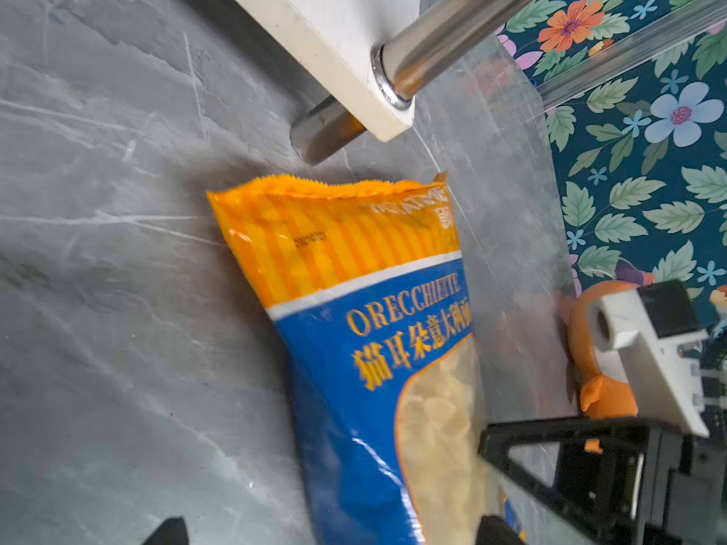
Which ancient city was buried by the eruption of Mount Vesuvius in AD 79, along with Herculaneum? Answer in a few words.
Pompeii
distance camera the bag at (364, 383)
17.7 centimetres
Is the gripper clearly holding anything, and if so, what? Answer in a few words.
Nothing clearly held
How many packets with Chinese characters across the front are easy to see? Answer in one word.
One
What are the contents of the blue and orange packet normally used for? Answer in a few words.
Cooking pasta meals
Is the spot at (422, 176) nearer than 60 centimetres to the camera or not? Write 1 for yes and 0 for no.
1
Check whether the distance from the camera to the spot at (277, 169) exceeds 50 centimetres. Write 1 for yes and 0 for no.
0
